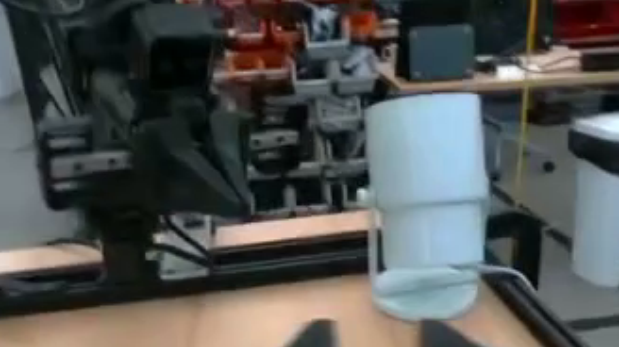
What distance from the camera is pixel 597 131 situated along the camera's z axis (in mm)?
2149

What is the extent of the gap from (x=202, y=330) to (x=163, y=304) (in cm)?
7.4

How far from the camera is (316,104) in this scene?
2275 mm

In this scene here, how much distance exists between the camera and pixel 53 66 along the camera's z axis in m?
0.458

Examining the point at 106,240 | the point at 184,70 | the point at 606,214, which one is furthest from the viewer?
the point at 606,214

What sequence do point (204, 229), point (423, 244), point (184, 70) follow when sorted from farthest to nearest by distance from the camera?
point (204, 229) → point (423, 244) → point (184, 70)

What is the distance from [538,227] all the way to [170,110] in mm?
455

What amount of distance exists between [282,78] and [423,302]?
174.3 cm

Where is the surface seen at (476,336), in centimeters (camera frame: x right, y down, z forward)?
(14.4, 14.1, 51.7)

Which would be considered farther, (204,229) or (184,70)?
(204,229)

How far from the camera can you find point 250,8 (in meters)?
2.237

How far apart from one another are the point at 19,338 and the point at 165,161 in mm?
320

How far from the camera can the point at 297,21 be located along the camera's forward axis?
227.1 centimetres

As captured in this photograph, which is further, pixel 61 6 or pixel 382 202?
pixel 382 202

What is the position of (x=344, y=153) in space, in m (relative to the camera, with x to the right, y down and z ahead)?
(0.133, -0.070, 2.354)

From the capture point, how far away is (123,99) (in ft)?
1.297

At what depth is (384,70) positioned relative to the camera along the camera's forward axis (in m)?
2.346

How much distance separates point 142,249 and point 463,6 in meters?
1.980

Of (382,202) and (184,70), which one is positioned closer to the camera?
(184,70)

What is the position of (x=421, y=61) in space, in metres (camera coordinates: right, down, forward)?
(0.416, -0.408, 2.332)

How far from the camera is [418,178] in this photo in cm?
51.5

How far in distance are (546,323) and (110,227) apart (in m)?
0.418

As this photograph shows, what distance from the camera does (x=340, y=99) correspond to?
7.453 ft
